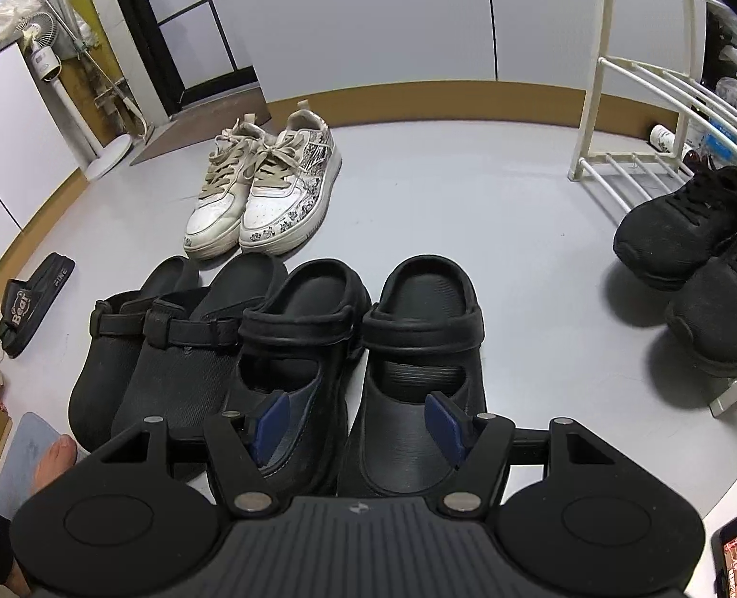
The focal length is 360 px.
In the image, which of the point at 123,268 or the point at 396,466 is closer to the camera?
the point at 396,466

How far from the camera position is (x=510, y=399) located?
0.30m

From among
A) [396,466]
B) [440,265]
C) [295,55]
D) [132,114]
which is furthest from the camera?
[132,114]

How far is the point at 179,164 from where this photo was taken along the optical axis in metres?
0.83

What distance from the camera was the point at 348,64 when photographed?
60.4cm

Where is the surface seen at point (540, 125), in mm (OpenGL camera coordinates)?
(363, 370, -625)

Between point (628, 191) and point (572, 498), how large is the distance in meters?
0.61

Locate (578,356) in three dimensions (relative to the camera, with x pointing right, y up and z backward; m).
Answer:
(0.213, -0.056, -0.311)

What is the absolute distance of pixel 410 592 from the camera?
0.04 m

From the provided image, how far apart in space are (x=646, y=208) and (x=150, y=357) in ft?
1.78

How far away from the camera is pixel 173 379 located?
292 millimetres

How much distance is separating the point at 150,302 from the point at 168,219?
34.8cm

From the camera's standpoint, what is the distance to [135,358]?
0.34m

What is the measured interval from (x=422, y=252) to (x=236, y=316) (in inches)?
9.28

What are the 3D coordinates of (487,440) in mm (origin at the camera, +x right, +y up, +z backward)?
(30, -35, -80)

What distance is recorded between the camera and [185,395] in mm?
289

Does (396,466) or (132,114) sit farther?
(132,114)

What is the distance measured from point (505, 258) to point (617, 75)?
532mm

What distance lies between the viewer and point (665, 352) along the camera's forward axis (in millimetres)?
287

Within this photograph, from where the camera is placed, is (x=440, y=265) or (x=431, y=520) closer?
(x=431, y=520)

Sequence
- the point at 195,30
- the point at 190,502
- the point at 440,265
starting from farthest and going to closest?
1. the point at 195,30
2. the point at 440,265
3. the point at 190,502

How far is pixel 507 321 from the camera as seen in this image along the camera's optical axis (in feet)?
1.16

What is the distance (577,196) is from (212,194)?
0.57 meters
